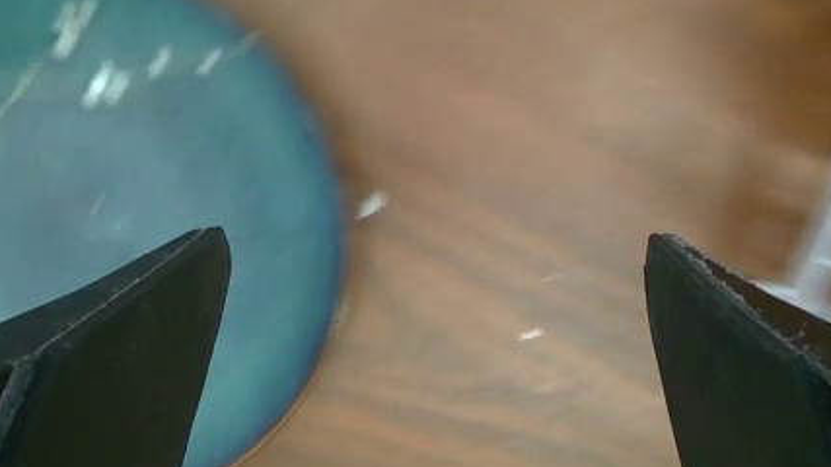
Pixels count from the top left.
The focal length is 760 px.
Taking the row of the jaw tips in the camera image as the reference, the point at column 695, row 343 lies below it.
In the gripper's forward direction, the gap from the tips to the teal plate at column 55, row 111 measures 11.7 centimeters.
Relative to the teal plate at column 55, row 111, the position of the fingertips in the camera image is lower.
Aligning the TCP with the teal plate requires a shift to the left.
